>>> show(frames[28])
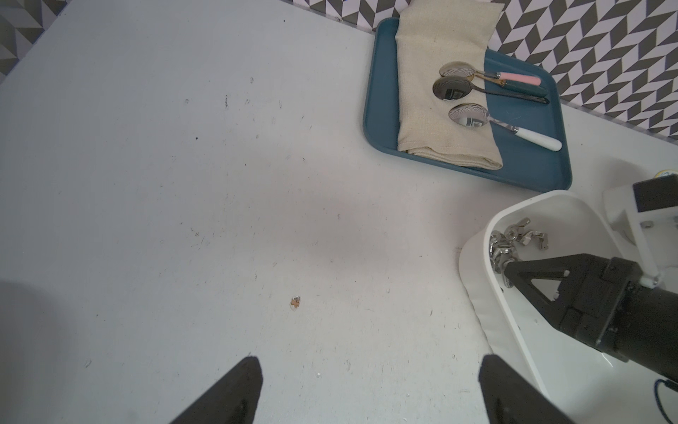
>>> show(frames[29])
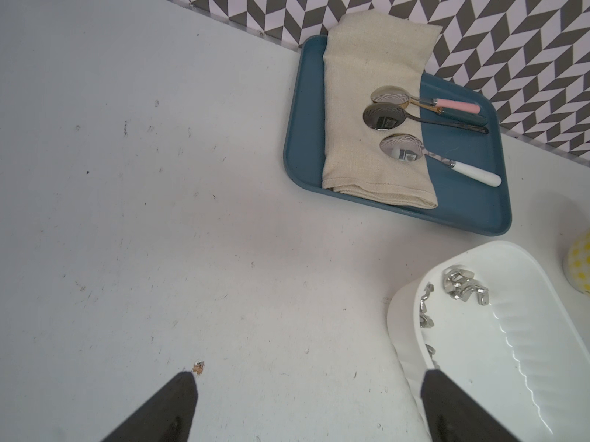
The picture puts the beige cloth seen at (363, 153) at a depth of 29.9 centimeters.
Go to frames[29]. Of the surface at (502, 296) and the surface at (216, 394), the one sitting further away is the surface at (502, 296).
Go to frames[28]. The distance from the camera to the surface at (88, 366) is 19.4 centimeters.
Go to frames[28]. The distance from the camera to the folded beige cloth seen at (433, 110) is 31.9 centimeters.
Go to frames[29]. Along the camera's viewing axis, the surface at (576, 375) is 24.4 centimeters out.
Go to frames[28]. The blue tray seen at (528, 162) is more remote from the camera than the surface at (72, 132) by 10.6 centimeters.
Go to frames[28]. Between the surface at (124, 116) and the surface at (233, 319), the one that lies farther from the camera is the surface at (124, 116).
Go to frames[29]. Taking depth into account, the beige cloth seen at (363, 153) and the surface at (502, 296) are 22.2 centimeters apart.
